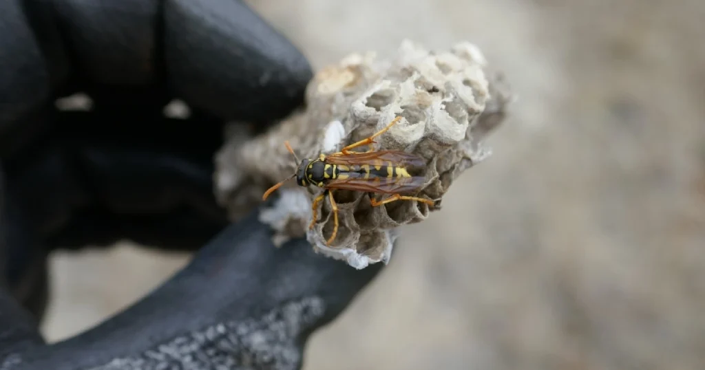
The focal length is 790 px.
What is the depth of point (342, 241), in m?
0.112
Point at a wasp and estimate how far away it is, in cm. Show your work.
Position in the image: (358, 175)
Endpoints: (262, 195), (424, 166)
Span in the image = √((424 - 262)² + (195 - 166)²) = 165 px
Actual span ≈ 2.3 cm
Distance = focal length · actual span / span in the image = 790 · 2.3 / 165 = 11.0 cm
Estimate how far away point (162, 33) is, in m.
0.132
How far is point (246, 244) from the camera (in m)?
0.128
